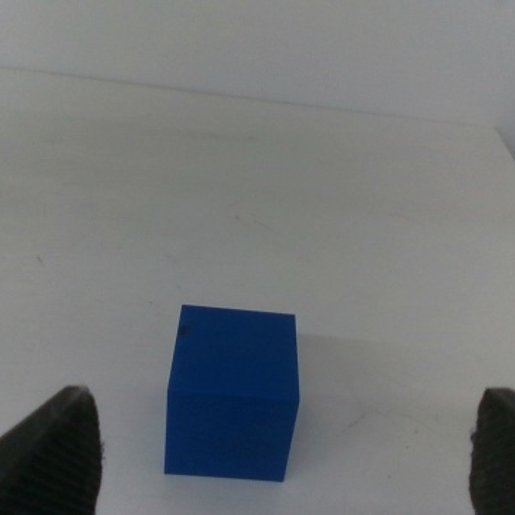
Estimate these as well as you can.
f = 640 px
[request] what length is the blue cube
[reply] 2.7 inches
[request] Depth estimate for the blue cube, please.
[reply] 9.4 inches
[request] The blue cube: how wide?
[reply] 1.9 inches
